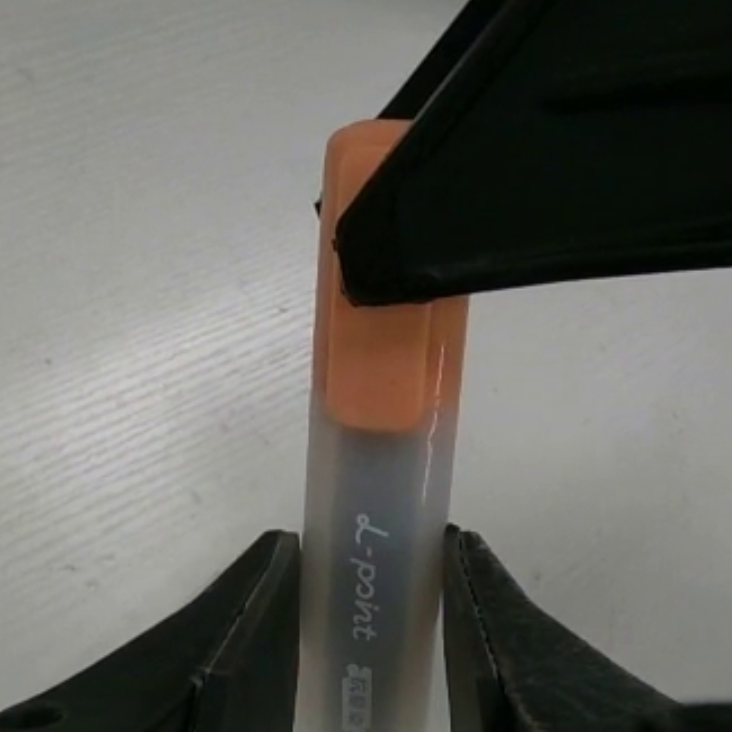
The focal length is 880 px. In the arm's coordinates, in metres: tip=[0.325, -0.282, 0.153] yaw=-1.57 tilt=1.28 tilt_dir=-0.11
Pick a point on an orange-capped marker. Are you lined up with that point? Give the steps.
Orange-capped marker: at (381, 476)
Going straight down, the gripper lands at: (370, 550)
Error right in the image ≈ -0.002 m
Error up in the image ≈ 0.009 m
Image right, in the arm's axes = (cos(yaw), sin(yaw)) = (cos(-1.57), sin(-1.57)) = (0.001, -1.000)
Image up, in the arm's axes = (-sin(yaw), cos(yaw)) = (1.000, 0.001)
Move = error right * image right + error up * image up = -0.002 * (0.001, -1.000) + 0.009 * (1.000, 0.001) = (0.009, 0.002) m
New position = tip + move = (0.325, -0.282) + (0.009, 0.002) = (0.334, -0.280) m
Length of the move = sqrt(0.009^2 + 0.002^2) = 0.009 m
Lined up (within 0.02 m)? 0.009 < 0.02, so yes
